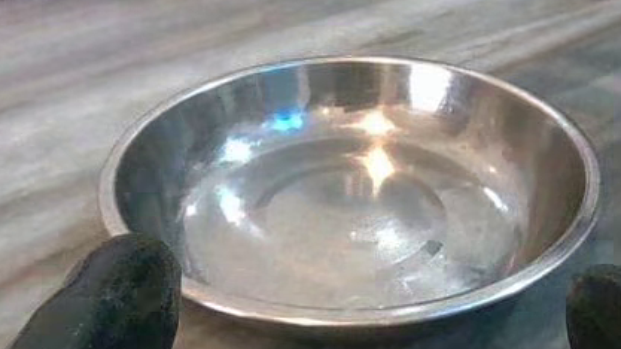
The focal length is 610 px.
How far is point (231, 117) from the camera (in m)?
0.24
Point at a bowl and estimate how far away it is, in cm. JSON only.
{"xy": [322, 194], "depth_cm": 22.2}
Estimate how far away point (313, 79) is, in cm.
24.8
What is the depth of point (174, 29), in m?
0.38
